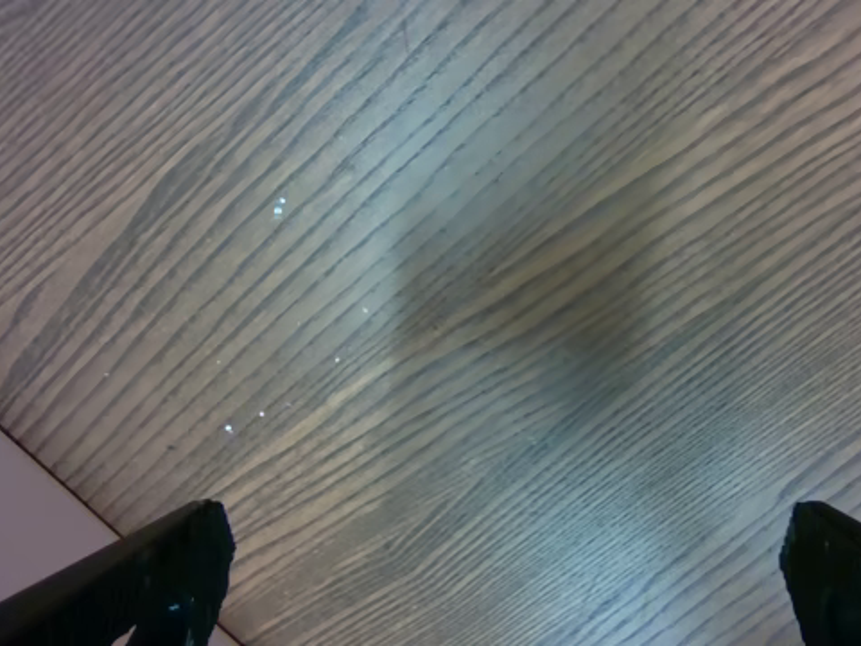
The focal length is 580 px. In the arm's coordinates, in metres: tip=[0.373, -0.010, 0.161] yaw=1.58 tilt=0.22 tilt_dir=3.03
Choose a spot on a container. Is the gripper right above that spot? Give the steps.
Container: pixel (2, 528)
Spot straight below the gripper: (490, 321)
Offset right in the image: about -0.203 m
Offset up in the image: about -0.080 m
Image right, in the arm's axes = (cos(yaw), sin(yaw)) = (cos(1.58), sin(1.58)) = (-0.009, 1.000)
Image up, in the arm's axes = (-sin(yaw), cos(yaw)) = (-1.000, -0.009)
Move = offset right * image right + offset up * image up = -0.203 * (-0.009, 1.000) + (-0.080) * (-1.000, -0.009) = (0.082, -0.202) m
New position = tip + move = (0.373, -0.010) + (0.082, -0.202) = (0.455, -0.212) m
Distance to move = sqrt(0.082^2 + (-0.202)^2) = 0.218 m
Lined up (within 0.02 m)? 0.218 >= 0.02, so no
